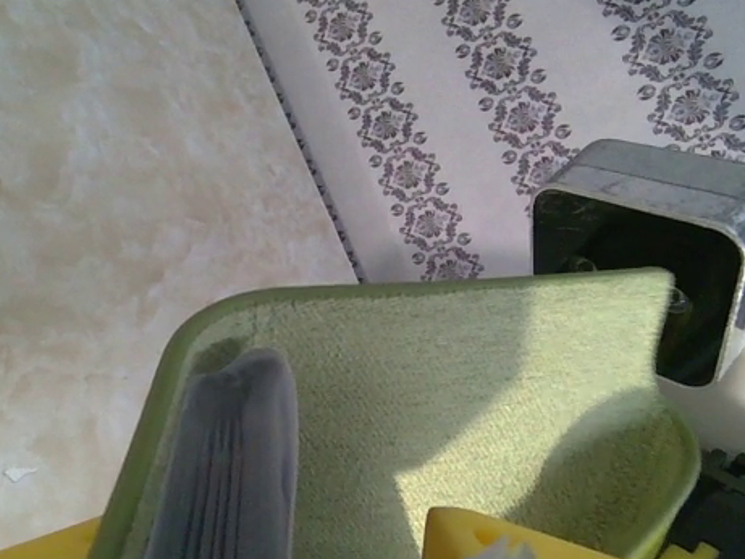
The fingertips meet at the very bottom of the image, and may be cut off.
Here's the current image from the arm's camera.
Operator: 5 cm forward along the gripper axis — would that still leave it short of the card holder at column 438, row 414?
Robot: no
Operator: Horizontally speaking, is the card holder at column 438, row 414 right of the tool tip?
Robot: yes
